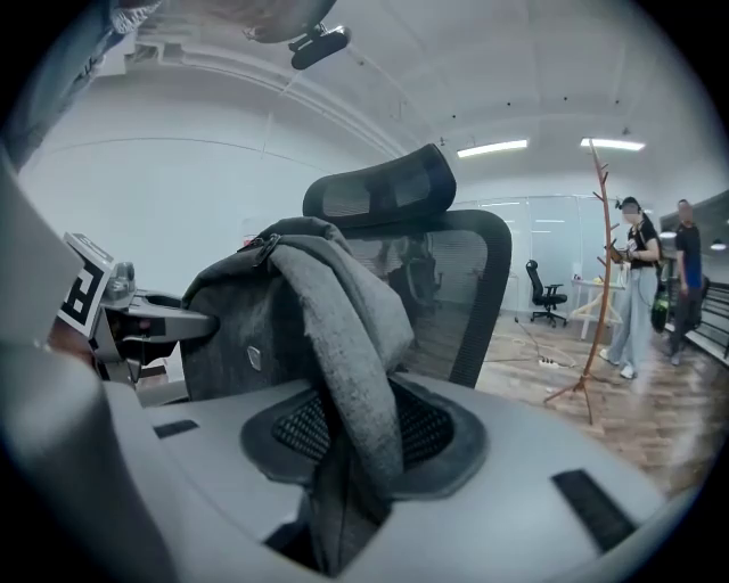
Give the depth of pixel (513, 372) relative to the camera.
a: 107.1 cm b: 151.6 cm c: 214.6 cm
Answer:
a
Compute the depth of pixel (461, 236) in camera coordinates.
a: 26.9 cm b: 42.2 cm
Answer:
a
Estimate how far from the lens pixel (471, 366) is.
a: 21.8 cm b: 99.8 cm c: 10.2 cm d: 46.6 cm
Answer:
a
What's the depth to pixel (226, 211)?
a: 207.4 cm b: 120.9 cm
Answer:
b
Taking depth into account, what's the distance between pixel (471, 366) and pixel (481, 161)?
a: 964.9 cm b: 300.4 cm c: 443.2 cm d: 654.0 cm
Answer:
c
